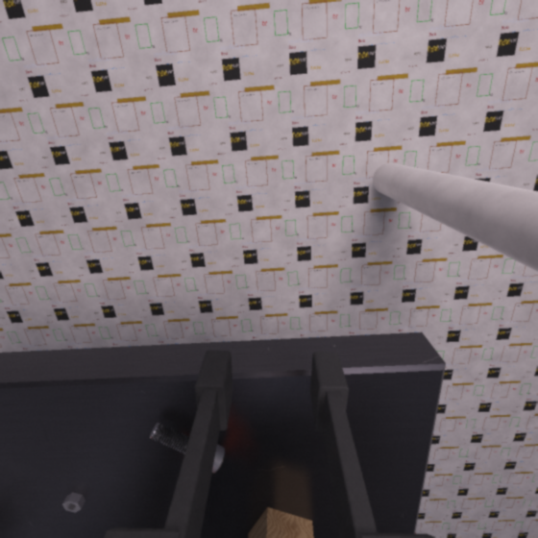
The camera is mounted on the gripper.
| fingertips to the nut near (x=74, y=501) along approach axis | 18 mm |
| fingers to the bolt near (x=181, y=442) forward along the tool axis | 15 mm |
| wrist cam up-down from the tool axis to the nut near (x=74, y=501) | down: 114 mm |
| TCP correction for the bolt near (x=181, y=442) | left: 46 mm, then down: 59 mm |
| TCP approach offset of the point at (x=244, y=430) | 22 mm |
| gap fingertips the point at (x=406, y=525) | 164 mm |
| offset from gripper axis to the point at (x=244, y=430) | left: 14 mm, then down: 60 mm |
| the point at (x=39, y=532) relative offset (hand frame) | left: 152 mm, then down: 156 mm, then forward: 22 mm |
